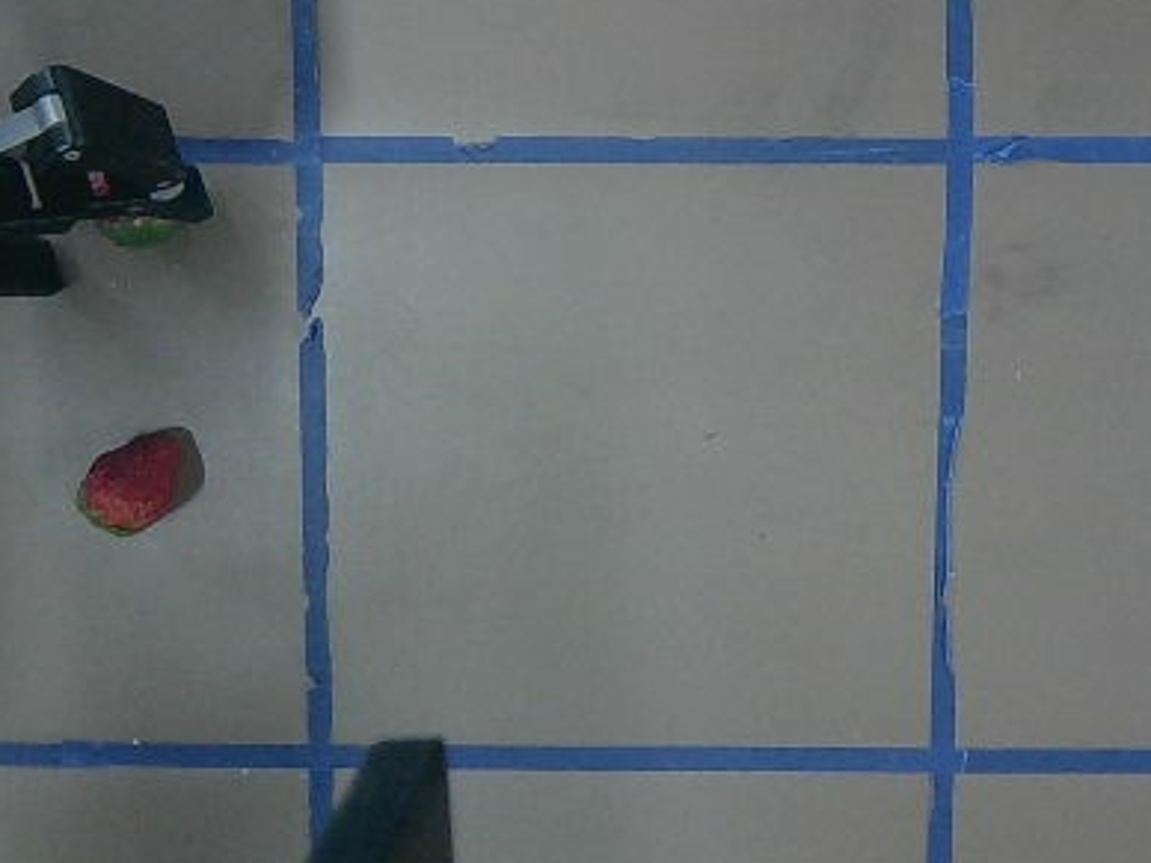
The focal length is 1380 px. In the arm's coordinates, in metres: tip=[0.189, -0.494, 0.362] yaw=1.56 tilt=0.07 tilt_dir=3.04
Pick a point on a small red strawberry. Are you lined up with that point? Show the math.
Small red strawberry: at (146, 478)
Where the gripper would land: (792, 386)
Offset right in the picture: about -0.239 m
Offset up in the picture: about -0.025 m
Picture right, in the arm's axes = (cos(yaw), sin(yaw)) = (cos(1.56), sin(1.56)) = (0.011, 1.000)
Picture up, in the arm's axes = (-sin(yaw), cos(yaw)) = (-1.000, 0.011)
Move = offset right * picture right + offset up * picture up = -0.239 * (0.011, 1.000) + (-0.025) * (-1.000, 0.011) = (0.022, -0.239) m
Goal = tip + move = (0.189, -0.494) + (0.022, -0.239) = (0.211, -0.733) m
Distance to move = sqrt(0.022^2 + (-0.239)^2) = 0.240 m
Lined up (within 0.02 m)? 0.240 >= 0.02, so no
